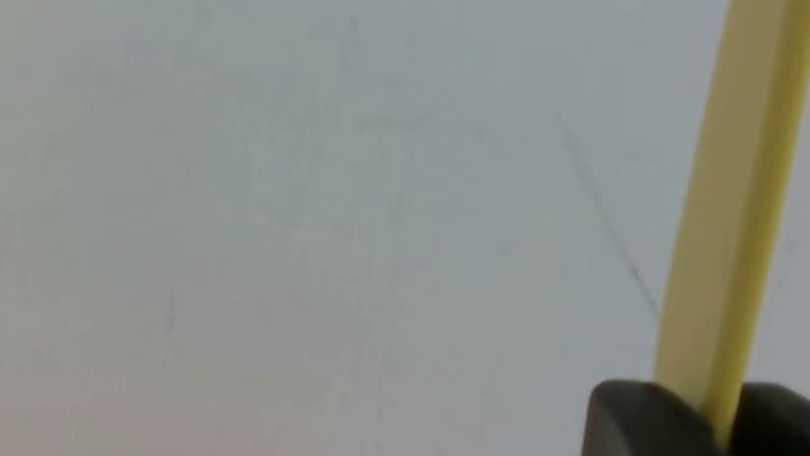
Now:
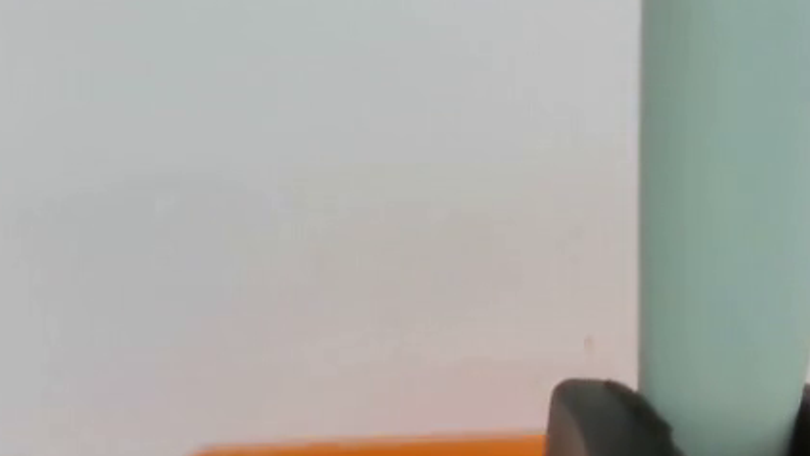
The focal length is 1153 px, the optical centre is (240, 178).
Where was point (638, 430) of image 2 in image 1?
on the gripper
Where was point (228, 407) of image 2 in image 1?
out of view
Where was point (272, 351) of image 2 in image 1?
out of view
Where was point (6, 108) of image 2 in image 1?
out of view
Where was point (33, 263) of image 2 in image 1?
out of view
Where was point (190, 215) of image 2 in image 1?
out of view
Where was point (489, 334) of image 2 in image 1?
out of view
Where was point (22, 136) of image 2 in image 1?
out of view
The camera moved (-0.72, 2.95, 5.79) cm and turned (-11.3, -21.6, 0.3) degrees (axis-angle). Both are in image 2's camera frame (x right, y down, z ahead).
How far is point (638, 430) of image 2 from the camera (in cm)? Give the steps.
In image 1: it moves with the camera, so can't triangulate
Depth ≈ 9.8 cm
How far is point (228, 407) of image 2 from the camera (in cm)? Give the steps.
In image 1: out of view, so can't triangulate
Depth ≈ 27.5 cm
